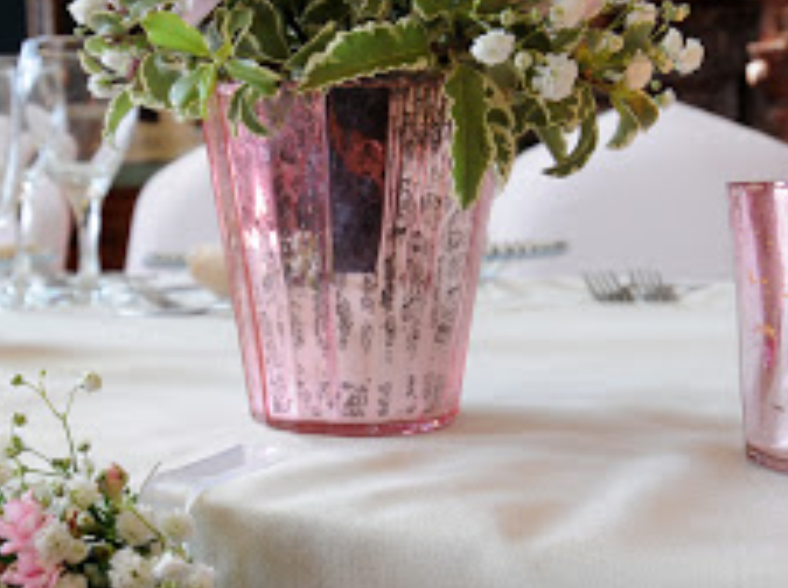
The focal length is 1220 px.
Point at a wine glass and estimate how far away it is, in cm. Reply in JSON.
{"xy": [71, 145], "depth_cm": 79.7}
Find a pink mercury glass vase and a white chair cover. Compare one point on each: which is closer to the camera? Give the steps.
Pink mercury glass vase: at (348, 257), depth ≈ 42.2 cm
White chair cover: at (642, 197), depth ≈ 124.8 cm
Comparison: 42.2 < 124.8
Answer: pink mercury glass vase
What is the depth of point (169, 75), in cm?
42.3
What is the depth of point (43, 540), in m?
0.311
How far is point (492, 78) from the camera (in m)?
0.397
